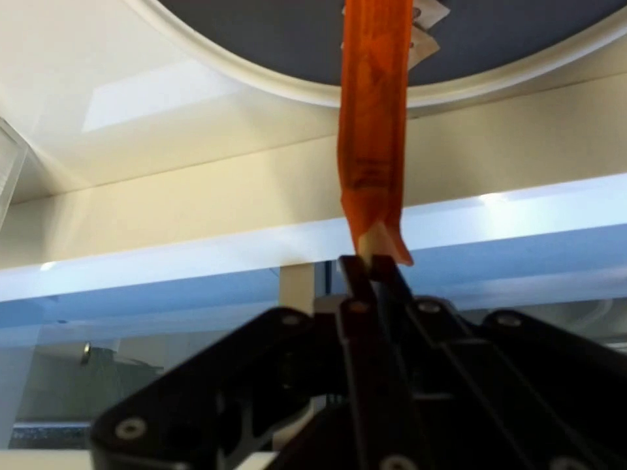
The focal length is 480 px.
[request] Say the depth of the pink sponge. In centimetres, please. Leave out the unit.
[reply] not in the image
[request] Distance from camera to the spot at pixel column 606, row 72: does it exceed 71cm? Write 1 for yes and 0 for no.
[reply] 0
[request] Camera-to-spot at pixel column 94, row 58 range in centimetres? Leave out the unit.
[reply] 41.6
